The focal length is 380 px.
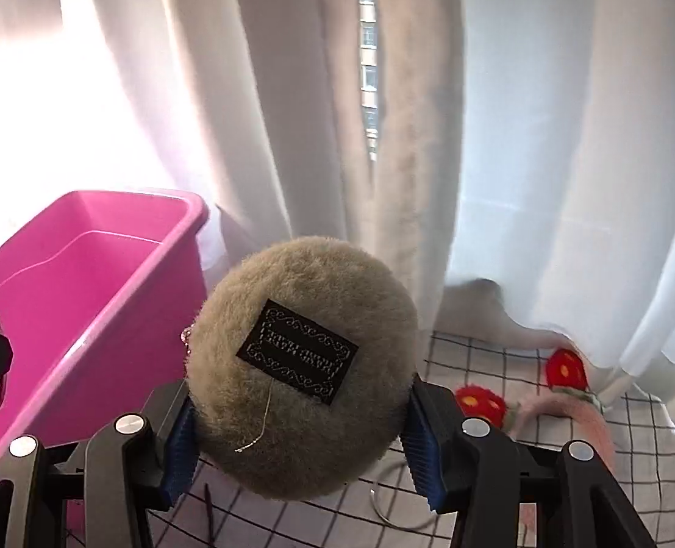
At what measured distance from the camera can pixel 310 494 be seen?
0.277ft

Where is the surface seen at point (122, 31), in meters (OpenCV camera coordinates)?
(-0.189, -0.221, 0.245)

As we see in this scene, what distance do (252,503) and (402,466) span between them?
5.84 inches

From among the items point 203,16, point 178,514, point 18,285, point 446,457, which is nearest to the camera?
point 446,457

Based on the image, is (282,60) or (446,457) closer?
(446,457)

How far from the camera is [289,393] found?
0.267 feet

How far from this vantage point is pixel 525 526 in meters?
0.268

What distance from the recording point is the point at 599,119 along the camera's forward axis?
0.696 feet

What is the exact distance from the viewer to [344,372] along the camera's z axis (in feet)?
0.278

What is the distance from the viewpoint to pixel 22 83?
0.307 meters

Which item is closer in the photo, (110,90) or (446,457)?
(446,457)

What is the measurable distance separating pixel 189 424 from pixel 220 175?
0.898 ft

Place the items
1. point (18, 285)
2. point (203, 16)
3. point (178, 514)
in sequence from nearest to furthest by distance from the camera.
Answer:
point (203, 16) → point (178, 514) → point (18, 285)

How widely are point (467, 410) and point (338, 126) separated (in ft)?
0.936

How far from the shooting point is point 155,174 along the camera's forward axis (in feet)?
1.178

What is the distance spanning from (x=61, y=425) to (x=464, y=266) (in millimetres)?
394

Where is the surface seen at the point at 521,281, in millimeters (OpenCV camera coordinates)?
(186, 8, 348)

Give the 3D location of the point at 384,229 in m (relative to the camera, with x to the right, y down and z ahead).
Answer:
(0.039, -0.037, 0.310)

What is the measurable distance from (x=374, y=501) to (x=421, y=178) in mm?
283

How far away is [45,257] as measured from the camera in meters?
0.365

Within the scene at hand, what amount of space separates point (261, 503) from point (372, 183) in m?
0.303

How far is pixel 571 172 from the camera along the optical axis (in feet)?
0.802
